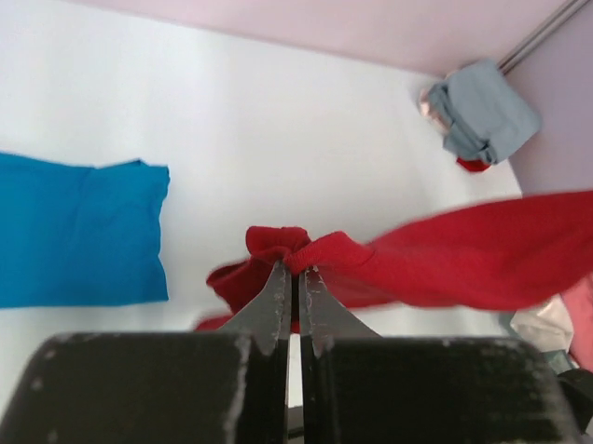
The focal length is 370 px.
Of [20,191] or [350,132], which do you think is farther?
[350,132]

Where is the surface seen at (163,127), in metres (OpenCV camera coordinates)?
(-0.218, -0.156, 0.600)

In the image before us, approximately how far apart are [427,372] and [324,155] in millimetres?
688

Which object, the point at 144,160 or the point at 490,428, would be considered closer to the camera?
the point at 490,428

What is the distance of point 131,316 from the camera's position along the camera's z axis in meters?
0.474

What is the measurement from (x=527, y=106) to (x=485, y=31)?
0.213 metres

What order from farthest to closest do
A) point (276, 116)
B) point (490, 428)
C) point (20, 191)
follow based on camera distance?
point (276, 116) > point (20, 191) > point (490, 428)

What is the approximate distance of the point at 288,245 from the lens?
0.499 feet

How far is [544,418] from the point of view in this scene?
1.16 inches

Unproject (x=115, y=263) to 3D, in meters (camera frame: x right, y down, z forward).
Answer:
(-0.235, 0.054, 0.471)

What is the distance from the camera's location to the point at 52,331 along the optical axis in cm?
43.6

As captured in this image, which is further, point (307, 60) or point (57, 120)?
point (307, 60)

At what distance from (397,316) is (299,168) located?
315 mm

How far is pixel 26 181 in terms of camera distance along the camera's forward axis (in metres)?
0.468

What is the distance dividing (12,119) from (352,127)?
578 millimetres

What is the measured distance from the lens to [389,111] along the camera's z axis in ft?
2.713

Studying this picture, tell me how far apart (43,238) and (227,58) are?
1.525 feet

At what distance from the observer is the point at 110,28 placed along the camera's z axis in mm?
638

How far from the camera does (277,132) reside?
0.682 m

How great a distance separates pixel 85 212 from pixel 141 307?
0.470ft

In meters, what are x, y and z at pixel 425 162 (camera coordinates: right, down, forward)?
(0.287, -0.133, 0.805)

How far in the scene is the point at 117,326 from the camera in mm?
464

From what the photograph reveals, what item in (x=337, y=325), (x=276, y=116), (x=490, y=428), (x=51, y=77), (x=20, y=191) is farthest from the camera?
(x=276, y=116)
